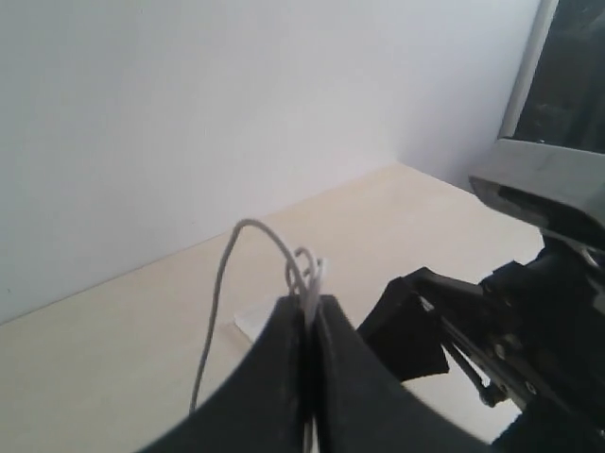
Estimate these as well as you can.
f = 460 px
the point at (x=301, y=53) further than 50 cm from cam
Yes
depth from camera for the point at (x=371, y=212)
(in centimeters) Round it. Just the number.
87
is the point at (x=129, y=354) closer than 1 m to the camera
Yes
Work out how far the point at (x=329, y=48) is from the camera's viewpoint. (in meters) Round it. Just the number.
0.77
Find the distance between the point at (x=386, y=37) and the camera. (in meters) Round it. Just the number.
0.86
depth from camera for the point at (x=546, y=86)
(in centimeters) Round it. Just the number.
296
